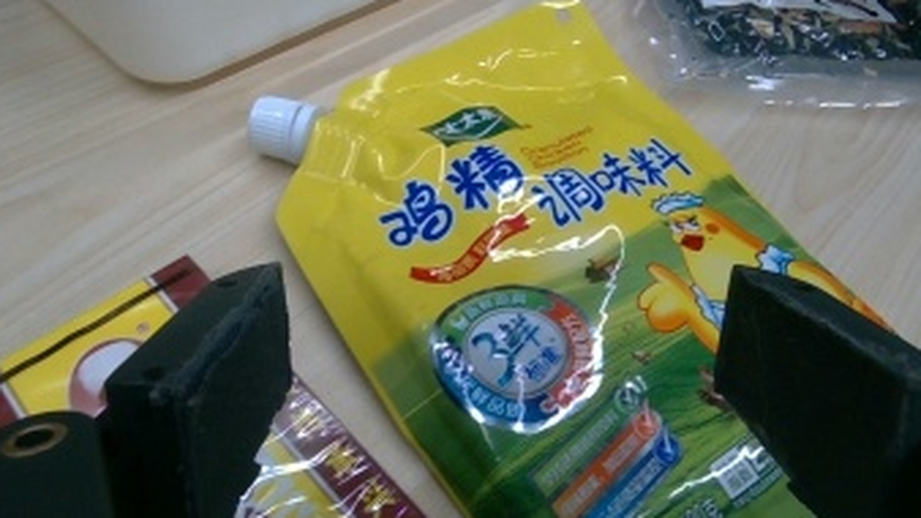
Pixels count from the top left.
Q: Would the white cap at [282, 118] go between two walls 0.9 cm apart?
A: nope
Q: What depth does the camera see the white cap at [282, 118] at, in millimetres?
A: approximately 193 mm
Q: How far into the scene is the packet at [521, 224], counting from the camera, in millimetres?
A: approximately 175 mm
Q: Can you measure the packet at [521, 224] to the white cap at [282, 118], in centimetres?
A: approximately 8.6 cm
